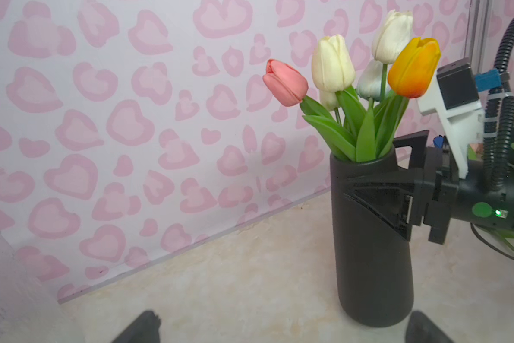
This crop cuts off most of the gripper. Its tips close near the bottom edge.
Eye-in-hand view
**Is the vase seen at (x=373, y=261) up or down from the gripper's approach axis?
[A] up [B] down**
B

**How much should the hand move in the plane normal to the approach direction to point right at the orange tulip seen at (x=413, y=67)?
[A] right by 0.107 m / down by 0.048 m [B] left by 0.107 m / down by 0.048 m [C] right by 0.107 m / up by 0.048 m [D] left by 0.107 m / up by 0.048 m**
C

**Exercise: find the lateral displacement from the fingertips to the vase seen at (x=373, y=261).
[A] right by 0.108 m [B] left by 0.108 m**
A

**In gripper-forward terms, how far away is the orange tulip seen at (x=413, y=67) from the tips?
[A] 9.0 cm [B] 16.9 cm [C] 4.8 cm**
B

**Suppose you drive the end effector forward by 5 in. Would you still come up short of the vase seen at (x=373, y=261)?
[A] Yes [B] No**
A

